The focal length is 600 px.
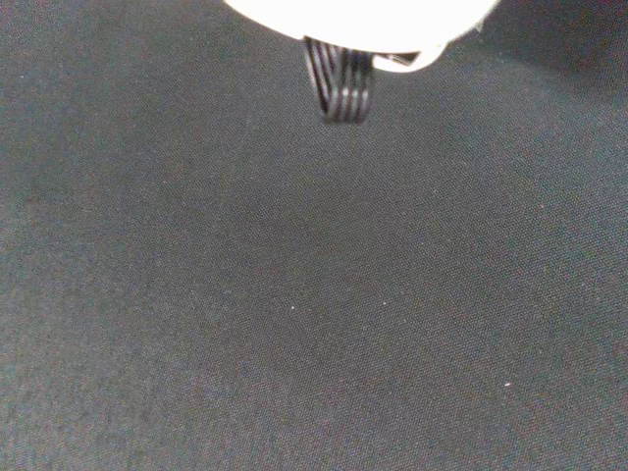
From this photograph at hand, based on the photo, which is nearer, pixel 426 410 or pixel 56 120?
pixel 426 410

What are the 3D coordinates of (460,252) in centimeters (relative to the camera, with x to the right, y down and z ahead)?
(4.6, 0.5, 19.2)

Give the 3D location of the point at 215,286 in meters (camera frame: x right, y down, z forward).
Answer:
(-0.034, 0.017, 0.201)

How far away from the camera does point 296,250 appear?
0.199 m

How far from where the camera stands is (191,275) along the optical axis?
0.203m

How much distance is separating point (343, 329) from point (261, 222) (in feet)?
0.149

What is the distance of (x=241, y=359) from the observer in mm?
195

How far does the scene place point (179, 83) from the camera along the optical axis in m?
0.215

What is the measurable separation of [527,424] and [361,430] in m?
0.050

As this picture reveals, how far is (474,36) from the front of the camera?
204 mm

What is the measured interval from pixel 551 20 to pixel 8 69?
7.67 inches

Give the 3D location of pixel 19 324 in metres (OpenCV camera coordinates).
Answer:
(-0.102, 0.030, 0.208)

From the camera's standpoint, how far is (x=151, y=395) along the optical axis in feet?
0.647

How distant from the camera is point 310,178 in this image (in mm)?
203

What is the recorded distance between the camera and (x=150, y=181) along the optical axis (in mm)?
211

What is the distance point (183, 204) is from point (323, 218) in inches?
1.94

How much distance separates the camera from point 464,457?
18.1 centimetres

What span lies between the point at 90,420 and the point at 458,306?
0.125 meters

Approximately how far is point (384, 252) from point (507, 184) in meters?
0.045
